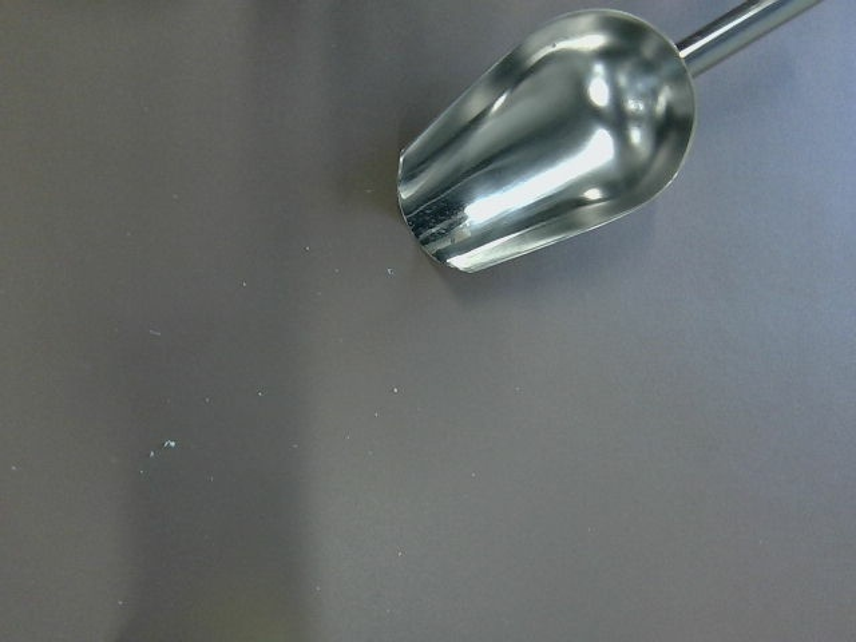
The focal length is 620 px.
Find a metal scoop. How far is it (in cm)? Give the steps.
Position in the image: (575, 127)
Endpoints: (541, 28), (669, 182)
Span in pixels = √((669 - 541)² + (182 - 28)²) = 200 px
Real span ≈ 9.5 cm
Distance from the camera = focal length · real span / span in pixels = 620 · 9.5 / 200 = 29.4 cm
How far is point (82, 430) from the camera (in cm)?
31.5
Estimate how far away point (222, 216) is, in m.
0.32
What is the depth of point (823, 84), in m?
0.34
